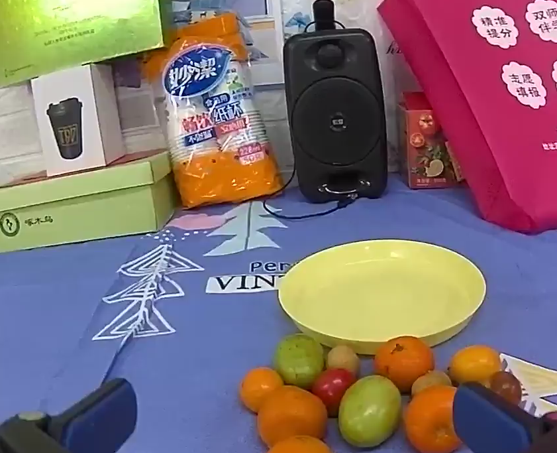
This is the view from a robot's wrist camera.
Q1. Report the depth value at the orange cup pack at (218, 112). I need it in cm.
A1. 68.4 centimetres

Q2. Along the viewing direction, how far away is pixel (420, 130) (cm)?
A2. 65.0 centimetres

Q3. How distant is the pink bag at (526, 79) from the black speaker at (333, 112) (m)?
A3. 0.267 metres

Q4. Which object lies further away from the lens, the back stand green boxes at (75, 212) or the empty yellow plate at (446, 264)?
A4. the back stand green boxes

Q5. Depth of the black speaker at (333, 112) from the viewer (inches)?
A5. 25.0 inches

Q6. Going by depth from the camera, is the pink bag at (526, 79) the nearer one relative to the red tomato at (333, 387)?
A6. nope

